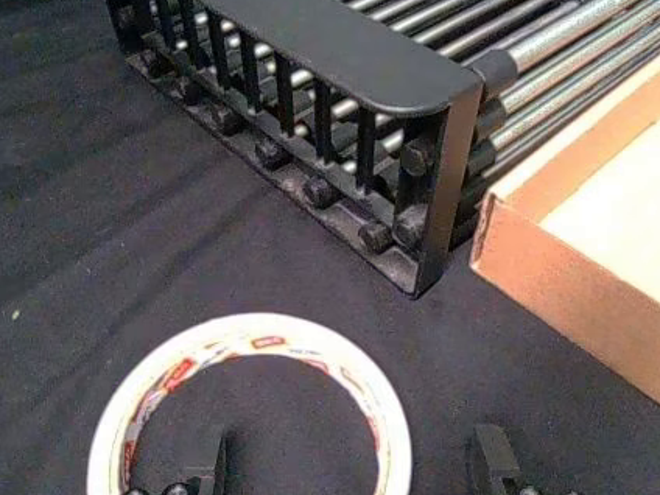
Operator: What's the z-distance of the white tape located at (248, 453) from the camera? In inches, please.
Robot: 7.3in
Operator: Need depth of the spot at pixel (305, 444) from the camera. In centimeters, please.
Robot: 18.7cm
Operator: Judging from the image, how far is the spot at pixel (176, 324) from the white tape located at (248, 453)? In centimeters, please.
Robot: 5.6cm
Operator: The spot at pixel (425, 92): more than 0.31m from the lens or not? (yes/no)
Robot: no
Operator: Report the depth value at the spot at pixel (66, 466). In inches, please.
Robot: 7.2in
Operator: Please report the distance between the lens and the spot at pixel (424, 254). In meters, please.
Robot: 0.204m
